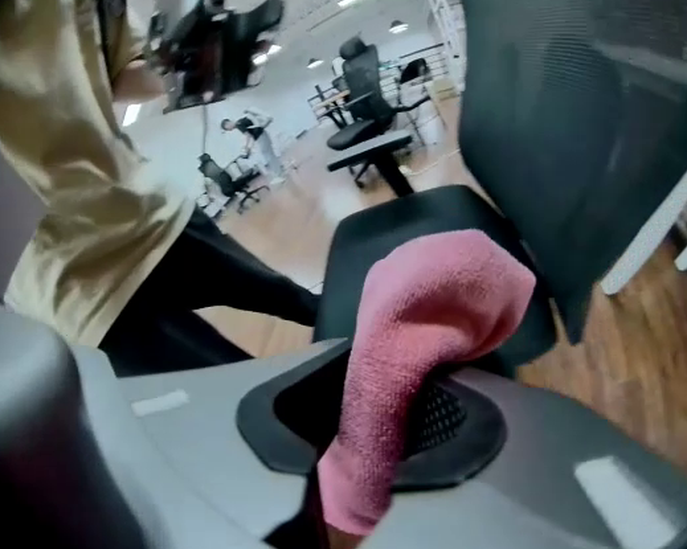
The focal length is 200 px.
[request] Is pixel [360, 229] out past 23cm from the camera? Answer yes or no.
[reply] Yes
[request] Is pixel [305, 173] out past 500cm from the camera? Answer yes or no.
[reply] No
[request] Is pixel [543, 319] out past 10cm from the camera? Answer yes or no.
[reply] Yes
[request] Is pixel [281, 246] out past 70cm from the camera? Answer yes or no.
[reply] Yes
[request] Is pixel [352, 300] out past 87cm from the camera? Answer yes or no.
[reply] No
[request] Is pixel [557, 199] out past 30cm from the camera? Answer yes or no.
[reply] No
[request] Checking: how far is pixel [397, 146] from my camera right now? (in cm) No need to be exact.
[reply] 41cm
